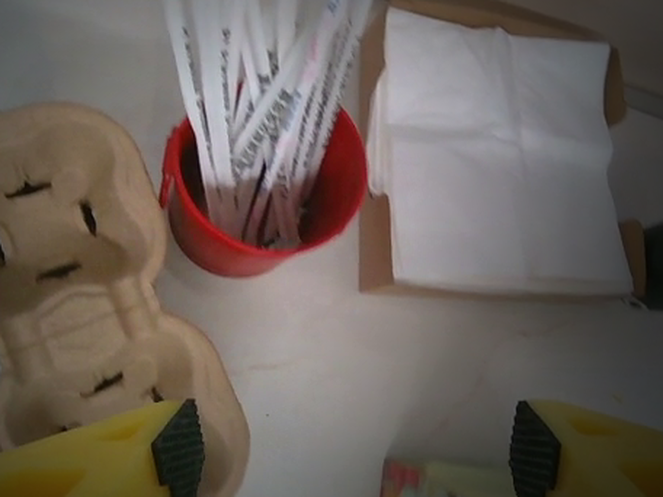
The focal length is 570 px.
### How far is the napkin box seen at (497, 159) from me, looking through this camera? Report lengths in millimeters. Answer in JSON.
{"result_mm": 414}

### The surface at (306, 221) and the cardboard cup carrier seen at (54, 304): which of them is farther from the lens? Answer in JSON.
{"result": "surface at (306, 221)"}

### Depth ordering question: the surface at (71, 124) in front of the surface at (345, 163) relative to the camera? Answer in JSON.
{"result": true}

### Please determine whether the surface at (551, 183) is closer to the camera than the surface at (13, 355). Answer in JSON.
{"result": false}

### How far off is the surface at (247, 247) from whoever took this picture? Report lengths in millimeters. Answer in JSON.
{"result_mm": 274}

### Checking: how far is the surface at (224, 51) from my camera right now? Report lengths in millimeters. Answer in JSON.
{"result_mm": 248}

